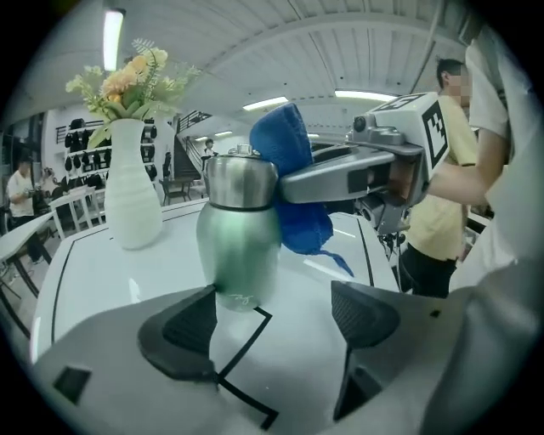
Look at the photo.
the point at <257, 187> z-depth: 76 millimetres
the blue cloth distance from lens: 118 millimetres
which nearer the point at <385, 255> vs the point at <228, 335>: The point at <228, 335>
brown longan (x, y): Not in view
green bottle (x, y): <239, 239>
